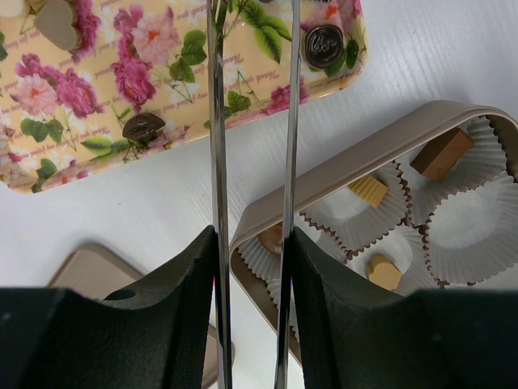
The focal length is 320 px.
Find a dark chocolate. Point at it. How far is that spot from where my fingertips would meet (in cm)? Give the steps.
Where the fingertips would meet: pixel (252, 235), depth ≈ 14.9 cm
Dark chocolate: pixel (141, 129), depth ≈ 23.2 cm
Ahead = object depth − fingertip depth = 23.2 − 14.9 = 8.3 cm
Right of the fingertips ≈ -8.3 cm
Down from the fingertips ≈ -6.7 cm
Total distance = √(ahead² + right² + down²) = √(8.3² + (-8.3)² + (-6.7)²) = 13.5 cm
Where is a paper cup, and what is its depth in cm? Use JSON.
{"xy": [484, 161], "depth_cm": 19.9}
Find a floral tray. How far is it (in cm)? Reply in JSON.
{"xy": [67, 103], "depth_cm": 23.9}
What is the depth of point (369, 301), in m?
0.065
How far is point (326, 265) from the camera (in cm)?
9.7
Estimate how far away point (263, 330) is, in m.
0.298
